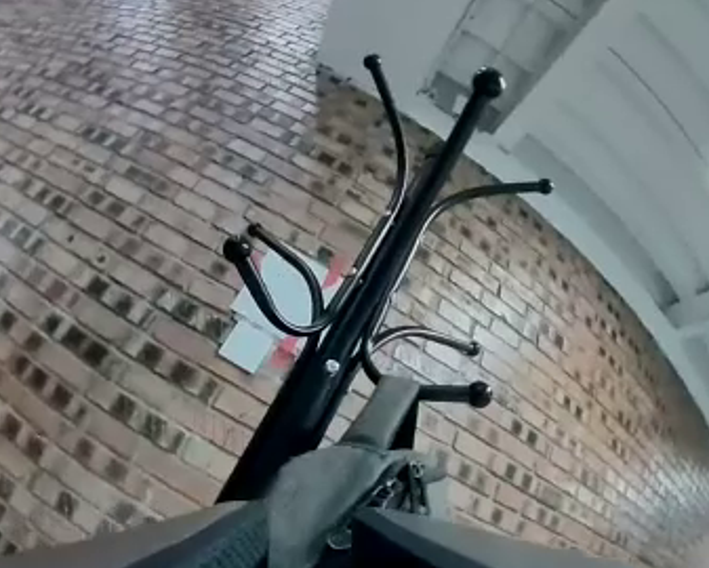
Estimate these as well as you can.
(1) How far does the camera sit from pixel (217, 484) (millimetres)? Leave out the unit.
Solution: 488
(2) At what distance from the camera does pixel (505, 508) appear (millimetres)? Leave out the unit.
Solution: 672
(3) Depth comparison between pixel (388, 455) and pixel (512, 123): which is farther?
Solution: pixel (512, 123)
